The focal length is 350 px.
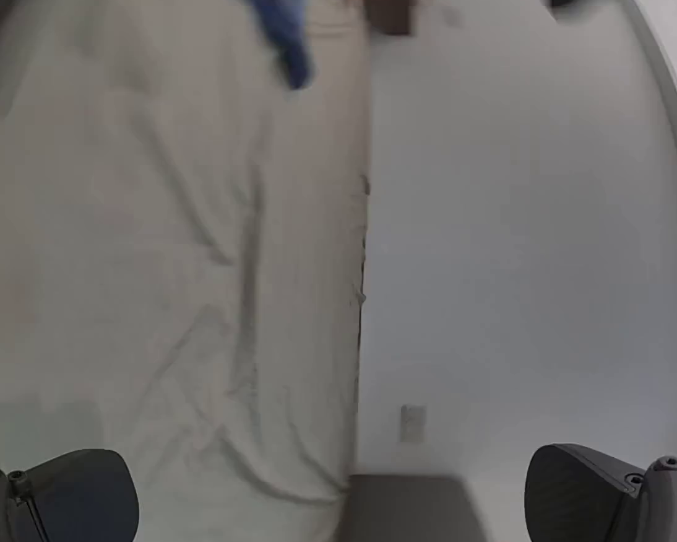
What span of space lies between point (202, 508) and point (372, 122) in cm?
147.6

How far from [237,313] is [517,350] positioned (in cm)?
141.7

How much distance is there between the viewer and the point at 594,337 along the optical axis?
132.4cm

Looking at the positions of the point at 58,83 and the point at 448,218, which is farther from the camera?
the point at 448,218

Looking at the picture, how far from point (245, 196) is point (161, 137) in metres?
0.129

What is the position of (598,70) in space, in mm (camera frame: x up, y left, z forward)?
(1226, -1573, 1523)

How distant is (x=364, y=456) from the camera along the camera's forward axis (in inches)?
55.90

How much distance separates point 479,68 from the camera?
5.427ft

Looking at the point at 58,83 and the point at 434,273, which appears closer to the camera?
the point at 58,83

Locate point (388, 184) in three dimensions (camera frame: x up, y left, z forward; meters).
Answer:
(0.409, -0.240, 1.626)

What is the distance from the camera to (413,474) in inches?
53.73

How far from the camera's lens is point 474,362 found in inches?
55.75

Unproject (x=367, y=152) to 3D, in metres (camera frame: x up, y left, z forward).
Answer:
(0.449, -0.112, 1.283)

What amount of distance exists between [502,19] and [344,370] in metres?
2.241

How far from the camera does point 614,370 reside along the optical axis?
50.16 inches

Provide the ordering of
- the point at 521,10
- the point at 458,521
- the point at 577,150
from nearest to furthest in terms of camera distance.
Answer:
the point at 458,521 → the point at 577,150 → the point at 521,10

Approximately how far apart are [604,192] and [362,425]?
1641 millimetres

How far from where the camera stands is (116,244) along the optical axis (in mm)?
172

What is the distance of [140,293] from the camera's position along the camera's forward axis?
193mm

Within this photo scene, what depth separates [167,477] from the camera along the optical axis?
20.5cm

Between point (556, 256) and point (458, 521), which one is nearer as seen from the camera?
point (458, 521)

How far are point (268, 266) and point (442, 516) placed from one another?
49.87 inches

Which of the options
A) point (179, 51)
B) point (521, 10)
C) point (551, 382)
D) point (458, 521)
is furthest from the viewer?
point (521, 10)
